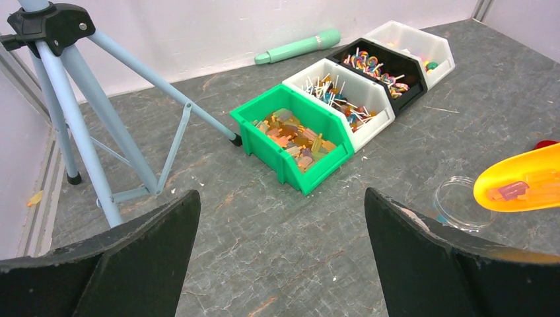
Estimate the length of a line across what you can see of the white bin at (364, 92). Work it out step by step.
Actual size ≈ 18.6 cm
Edges: (311, 65), (380, 131)
Size in the image = √((380 − 311)² + (131 − 65)²) = 95 px
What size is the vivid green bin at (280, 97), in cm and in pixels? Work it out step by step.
Actual size ≈ 18.4 cm
Edges: (255, 98), (330, 173)
Size in the image = √((330 − 255)² + (173 − 98)²) = 106 px
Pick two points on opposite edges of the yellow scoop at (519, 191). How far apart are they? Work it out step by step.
Actual size ≈ 5.6 cm
Edges: (515, 156), (522, 211)
Size in the image = √((522 − 515)² + (211 − 156)²) = 55 px
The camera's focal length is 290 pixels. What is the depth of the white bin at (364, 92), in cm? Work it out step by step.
Depth = focal length × actual size / size in the image = 290 × 18.6 / 95 = 56.8 cm
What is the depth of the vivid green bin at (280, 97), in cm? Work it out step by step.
Depth = focal length × actual size / size in the image = 290 × 18.4 / 106 = 50.3 cm
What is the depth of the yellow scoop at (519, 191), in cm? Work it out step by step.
Depth = focal length × actual size / size in the image = 290 × 5.6 / 55 = 29.5 cm
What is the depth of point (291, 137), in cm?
51.6
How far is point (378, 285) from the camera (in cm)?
36.6
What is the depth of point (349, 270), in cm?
38.0
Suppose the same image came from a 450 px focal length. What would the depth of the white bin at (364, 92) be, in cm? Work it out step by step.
Depth = focal length × actual size / size in the image = 450 × 18.6 / 95 = 88.1 cm
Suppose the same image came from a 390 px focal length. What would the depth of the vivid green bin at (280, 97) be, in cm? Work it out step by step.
Depth = focal length × actual size / size in the image = 390 × 18.4 / 106 = 67.7 cm
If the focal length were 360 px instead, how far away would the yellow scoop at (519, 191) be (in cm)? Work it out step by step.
Depth = focal length × actual size / size in the image = 360 × 5.6 / 55 = 36.7 cm
